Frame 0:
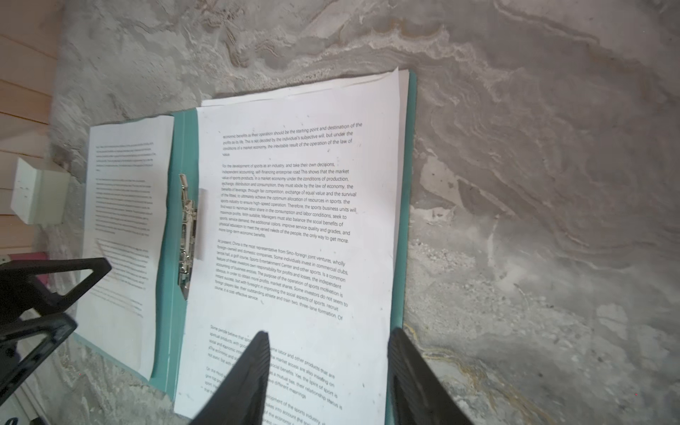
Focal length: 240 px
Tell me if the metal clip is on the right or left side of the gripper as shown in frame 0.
left
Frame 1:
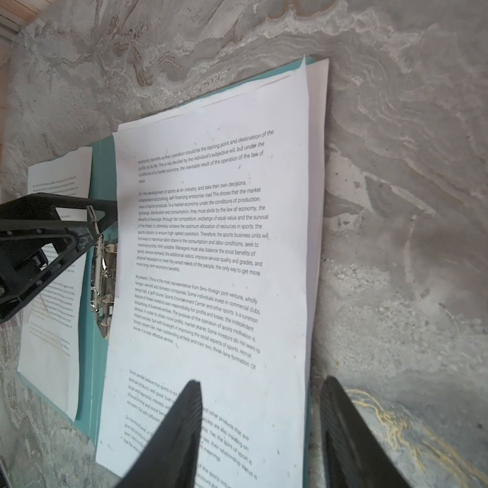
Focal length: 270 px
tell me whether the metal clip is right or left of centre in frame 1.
left
